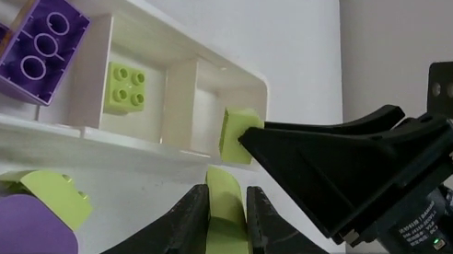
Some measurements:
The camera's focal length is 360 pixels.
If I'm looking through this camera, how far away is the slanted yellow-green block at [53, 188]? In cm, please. 21.5 centimeters
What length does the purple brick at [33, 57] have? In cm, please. 6.0 centimeters
